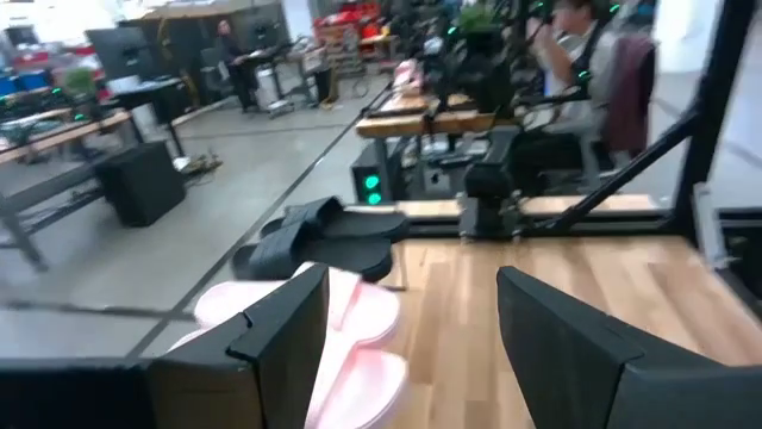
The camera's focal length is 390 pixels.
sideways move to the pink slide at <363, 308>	Left 0.033 m.
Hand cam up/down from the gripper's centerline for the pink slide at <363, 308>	Down.
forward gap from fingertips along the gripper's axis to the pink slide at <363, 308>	0.273 m.
